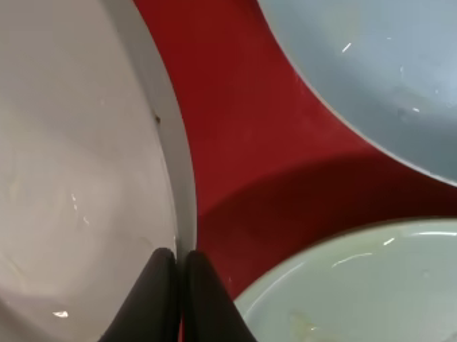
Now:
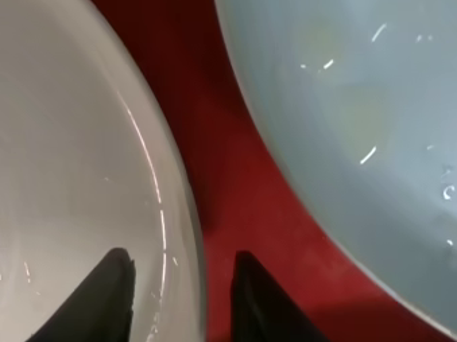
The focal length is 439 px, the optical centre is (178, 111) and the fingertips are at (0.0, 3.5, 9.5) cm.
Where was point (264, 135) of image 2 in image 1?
[275, 35]
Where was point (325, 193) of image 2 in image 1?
[315, 74]
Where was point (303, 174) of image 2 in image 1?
[300, 61]
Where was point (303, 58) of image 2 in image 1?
out of view
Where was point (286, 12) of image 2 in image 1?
out of view
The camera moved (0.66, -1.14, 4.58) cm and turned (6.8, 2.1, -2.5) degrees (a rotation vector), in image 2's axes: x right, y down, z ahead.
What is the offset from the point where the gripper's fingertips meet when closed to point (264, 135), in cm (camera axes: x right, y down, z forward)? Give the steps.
In image 1: (275, 35)
Lens distortion: small
Corrected for the turn = (275, 35) rotated by (-6.8, -2.1, 2.5) degrees = (259, 92)
Disparity in y = 92 - 135 = -43 px
Pixels from centre = 92 - 111 = -19 px
Depth = (focal length * move down - pixels from centre * move ahead) / disparity = (439 * (-1.14) - (-19) * 4.58) / (-43) = (-500.46 - (-87.02)) / (-43) = -413.44 / (-43) = 9.6 cm
Right of the camera = (x - centre x) * depth / focal length = (264 - 178) * 9.6 / 439 = 1.9 cm
Down from the camera = (y - centre y) * depth / focal length = (135 - 111) * 9.6 / 439 = 0.5 cm
From the fingertips = (right, down, depth) - fingertips = (1.9, 0.5, 9.6) - (0.0, 3.5, 9.5) = (1.9, -3.0, 0.1) cm
Between the fingers? no
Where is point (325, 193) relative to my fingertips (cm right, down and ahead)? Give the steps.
In image 1: (315, 74)
Lens distortion: small
Corrected for the turn = (315, 74) rotated by (-6.8, -2.1, 2.5) degrees = (298, 132)
Disparity in y = 132 - 193 = -61 px
Pixels from centre = 132 - 111 = 21 px
Depth = (focal length * move down - pixels from centre * move ahead) / disparity = (439 * (-1.14) - 21 * 4.58) / (-61) = (-500.46 - 96.18) / (-61) = -596.64 / (-61) = 9.8 cm
Right of the camera = (x - centre x) * depth / focal length = (325 - 178) * 9.8 / 439 = 3.3 cm
Down from the camera = (y - centre y) * depth / focal length = (193 - 111) * 9.8 / 439 = 1.8 cm
From the fingertips = (right, down, depth) - fingertips = (3.3, 1.8, 9.8) - (0.0, 3.5, 9.5) = (3.3, -1.7, 0.3) cm
Between the fingers? maybe
